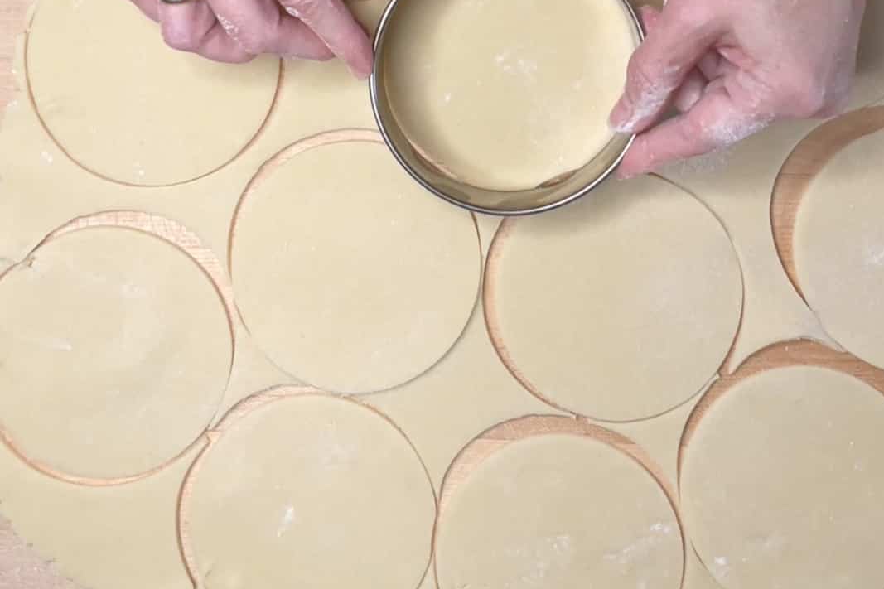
To fit around the circular dough round seen at column 615, row 300, the fingers should spread 0.11 m.
